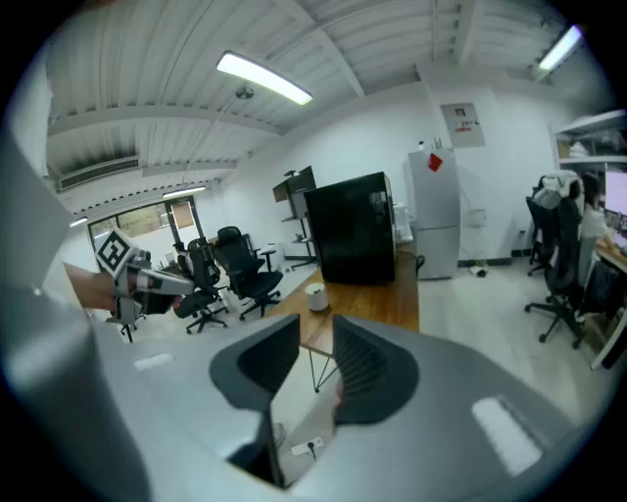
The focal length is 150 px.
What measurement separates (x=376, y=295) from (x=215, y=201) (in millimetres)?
5735

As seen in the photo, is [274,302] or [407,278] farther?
[274,302]

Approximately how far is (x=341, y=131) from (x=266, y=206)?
227.9 centimetres

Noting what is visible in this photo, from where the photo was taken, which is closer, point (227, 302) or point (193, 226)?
point (227, 302)

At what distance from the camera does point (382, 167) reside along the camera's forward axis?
1.83 m

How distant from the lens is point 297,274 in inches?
105.71

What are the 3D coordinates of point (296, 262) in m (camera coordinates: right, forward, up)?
(-0.448, 3.311, -0.363)

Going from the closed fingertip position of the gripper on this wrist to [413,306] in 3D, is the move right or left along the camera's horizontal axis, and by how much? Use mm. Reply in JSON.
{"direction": "right", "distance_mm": 362}

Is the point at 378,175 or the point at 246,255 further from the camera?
the point at 246,255

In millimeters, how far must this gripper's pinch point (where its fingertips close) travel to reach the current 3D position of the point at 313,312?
518

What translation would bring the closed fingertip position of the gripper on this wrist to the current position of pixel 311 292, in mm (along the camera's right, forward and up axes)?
(-12, 452, -128)

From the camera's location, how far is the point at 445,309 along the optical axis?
3.511 ft

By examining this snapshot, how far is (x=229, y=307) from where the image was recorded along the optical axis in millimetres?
2020

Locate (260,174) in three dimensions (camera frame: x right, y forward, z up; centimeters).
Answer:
(-133.1, 317.0, 172.3)

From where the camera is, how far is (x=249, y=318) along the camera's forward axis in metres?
1.71

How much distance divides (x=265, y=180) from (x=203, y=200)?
9.901 ft

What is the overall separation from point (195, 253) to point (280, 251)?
2025mm

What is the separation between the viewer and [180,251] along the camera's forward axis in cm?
212.7

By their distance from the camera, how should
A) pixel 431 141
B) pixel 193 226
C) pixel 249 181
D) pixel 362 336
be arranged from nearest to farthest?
pixel 362 336
pixel 431 141
pixel 249 181
pixel 193 226

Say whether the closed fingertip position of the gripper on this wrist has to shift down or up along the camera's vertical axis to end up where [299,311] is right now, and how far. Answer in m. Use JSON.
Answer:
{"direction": "down", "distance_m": 0.228}

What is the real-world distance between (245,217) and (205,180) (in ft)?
7.44

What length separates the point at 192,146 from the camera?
2.01 metres

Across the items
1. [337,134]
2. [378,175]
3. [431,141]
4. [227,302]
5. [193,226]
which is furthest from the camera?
[193,226]

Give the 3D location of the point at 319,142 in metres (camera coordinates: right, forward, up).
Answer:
(0.065, 2.199, 1.765)

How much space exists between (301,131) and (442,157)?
2.31 metres

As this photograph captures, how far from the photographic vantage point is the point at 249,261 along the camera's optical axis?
6.164 feet

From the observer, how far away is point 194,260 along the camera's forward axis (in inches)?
64.10
